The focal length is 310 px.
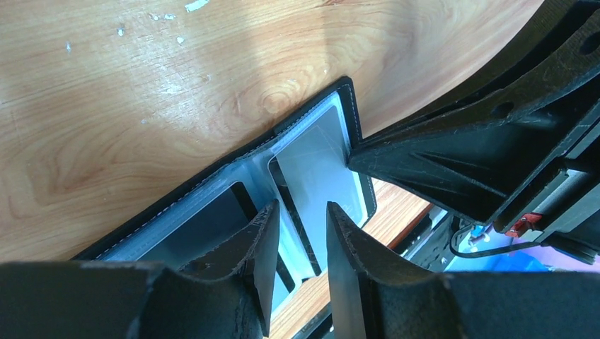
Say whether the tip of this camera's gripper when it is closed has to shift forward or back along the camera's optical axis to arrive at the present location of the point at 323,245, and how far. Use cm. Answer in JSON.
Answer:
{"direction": "forward", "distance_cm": 3.2}

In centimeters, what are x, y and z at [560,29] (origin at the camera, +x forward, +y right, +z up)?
(12.1, 10.2, 5.7)

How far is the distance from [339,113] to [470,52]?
0.543 ft

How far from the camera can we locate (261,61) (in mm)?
128

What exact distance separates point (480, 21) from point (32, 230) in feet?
1.016

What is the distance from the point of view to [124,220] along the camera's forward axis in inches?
4.41

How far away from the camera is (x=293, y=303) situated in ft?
0.665

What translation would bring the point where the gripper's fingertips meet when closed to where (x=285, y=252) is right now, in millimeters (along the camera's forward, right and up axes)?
(13, -9, -25)

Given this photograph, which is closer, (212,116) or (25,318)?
(25,318)

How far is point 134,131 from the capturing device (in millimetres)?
104

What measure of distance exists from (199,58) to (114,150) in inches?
1.71

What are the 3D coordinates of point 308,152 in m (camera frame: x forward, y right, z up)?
(0.155, 0.002, 0.010)

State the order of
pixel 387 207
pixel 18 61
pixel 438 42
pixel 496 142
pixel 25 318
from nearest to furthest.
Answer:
pixel 25 318 → pixel 18 61 → pixel 496 142 → pixel 438 42 → pixel 387 207

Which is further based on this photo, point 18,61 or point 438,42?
point 438,42

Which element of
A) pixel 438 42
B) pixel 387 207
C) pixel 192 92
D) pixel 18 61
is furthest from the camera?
pixel 387 207

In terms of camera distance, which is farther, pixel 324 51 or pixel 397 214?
pixel 397 214

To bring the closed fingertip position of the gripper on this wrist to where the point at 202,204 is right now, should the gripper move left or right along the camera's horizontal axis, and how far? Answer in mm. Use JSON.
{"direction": "left", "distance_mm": 41}

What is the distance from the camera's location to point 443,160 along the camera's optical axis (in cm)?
15.1

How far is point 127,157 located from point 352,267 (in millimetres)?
85

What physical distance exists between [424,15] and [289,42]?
0.112 meters

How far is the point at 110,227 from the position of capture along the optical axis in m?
0.109

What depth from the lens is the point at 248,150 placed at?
0.137 meters

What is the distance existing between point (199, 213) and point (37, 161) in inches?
2.14

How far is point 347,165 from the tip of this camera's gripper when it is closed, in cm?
4.4

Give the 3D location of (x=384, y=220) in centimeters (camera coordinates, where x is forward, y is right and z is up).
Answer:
(25.0, 6.4, -3.9)

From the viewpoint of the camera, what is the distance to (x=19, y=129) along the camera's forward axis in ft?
0.278

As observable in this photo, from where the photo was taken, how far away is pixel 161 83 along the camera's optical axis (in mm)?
105
